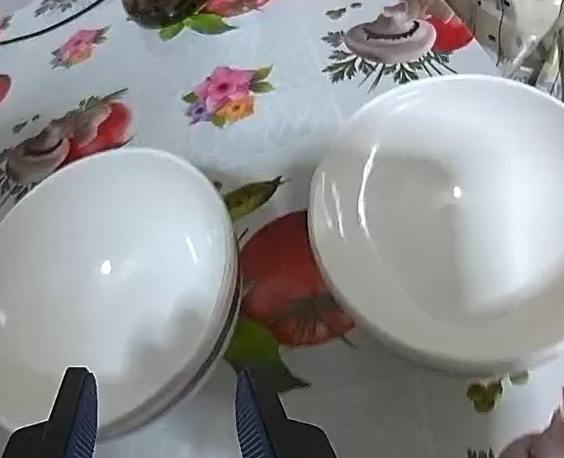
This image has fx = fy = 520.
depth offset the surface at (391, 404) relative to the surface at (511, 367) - 2.3 inches.
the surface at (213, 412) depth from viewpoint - 8.0 inches.
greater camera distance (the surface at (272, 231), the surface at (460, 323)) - The surface at (272, 231).
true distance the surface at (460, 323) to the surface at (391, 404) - 1.7 inches.
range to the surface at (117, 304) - 7.8 inches.
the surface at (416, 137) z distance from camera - 7.5 inches.
